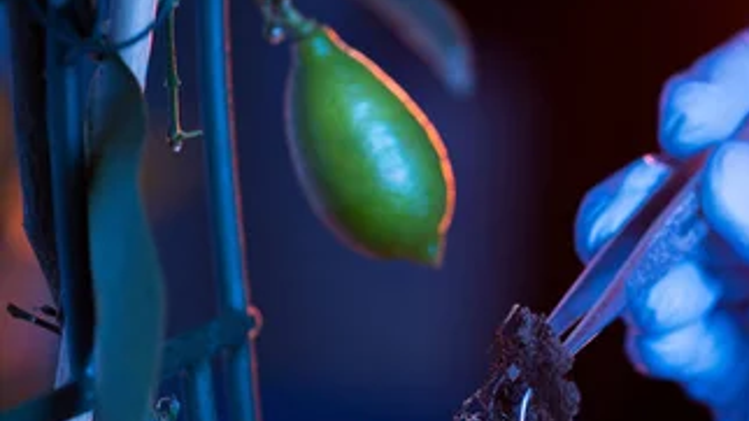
* **distance from camera to the point at column 719, row 361:** 56 cm
* **true distance the point at column 401, row 187 to the green fruit at column 366, row 154:** 1 cm
* **camera range to the green fruit at column 366, row 154:** 38 cm
* **the point at column 343, row 122–the point at column 719, row 361 distance:** 20 cm
* **depth of the point at column 331, row 196:** 39 cm
* **the point at column 401, row 187 depth (from camera):** 38 cm
